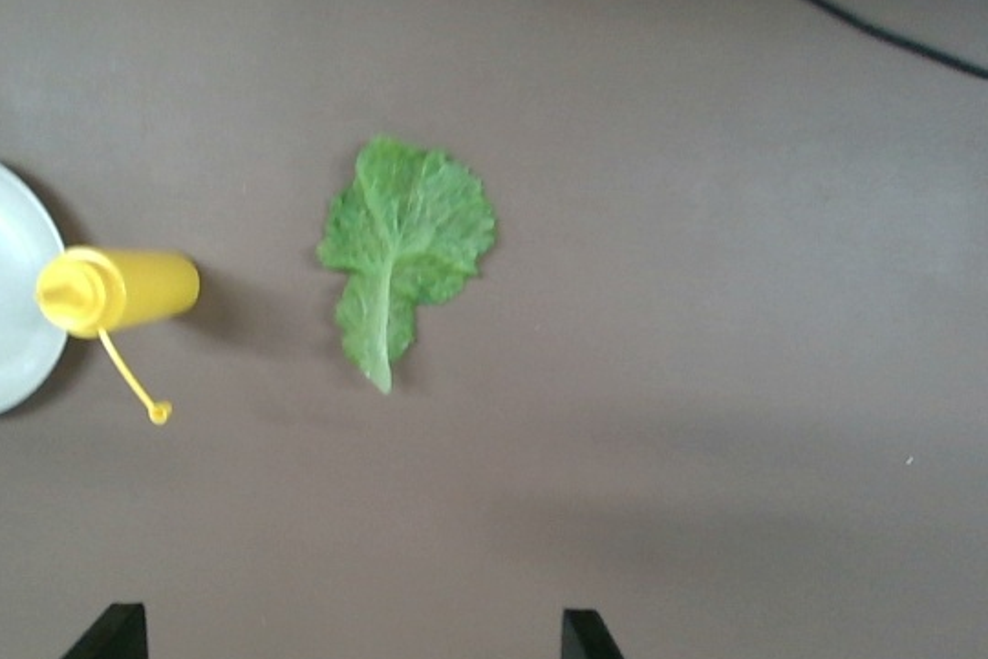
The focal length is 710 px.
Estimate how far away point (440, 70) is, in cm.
49.4
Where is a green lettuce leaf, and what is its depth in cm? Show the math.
Pixel: (412, 226)
Edge pixels: (337, 321), (455, 163)
Span in pixels = √((455 − 337)² + (321 − 163)²) = 197 px
Actual span ≈ 13.9 cm
Distance from the camera = focal length × actual span / span in pixels = 710 × 13.9 / 197 = 50.1 cm
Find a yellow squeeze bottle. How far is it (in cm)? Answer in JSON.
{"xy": [96, 291], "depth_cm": 37.8}
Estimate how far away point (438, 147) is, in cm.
50.3
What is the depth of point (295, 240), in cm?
51.7
